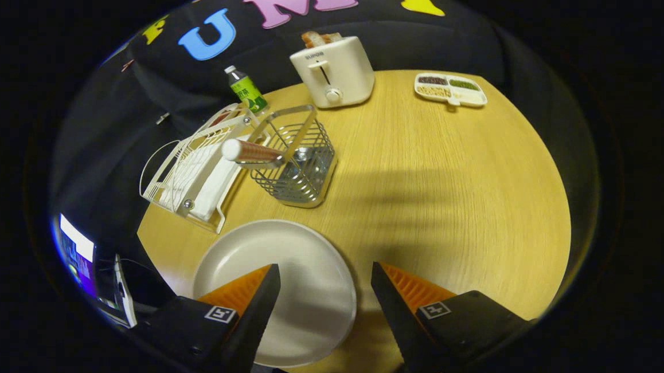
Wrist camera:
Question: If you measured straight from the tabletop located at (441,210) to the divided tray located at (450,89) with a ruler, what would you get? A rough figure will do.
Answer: 301 mm.

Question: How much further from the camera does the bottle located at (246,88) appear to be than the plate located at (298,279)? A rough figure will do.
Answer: 231 mm.

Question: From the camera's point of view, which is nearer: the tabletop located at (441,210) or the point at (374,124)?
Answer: The tabletop located at (441,210).

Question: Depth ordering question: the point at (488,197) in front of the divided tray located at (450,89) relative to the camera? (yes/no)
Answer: Yes.

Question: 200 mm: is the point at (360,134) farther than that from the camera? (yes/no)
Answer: Yes.

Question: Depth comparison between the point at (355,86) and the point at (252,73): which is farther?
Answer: The point at (252,73).

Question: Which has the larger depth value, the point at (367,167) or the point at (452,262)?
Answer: The point at (367,167).

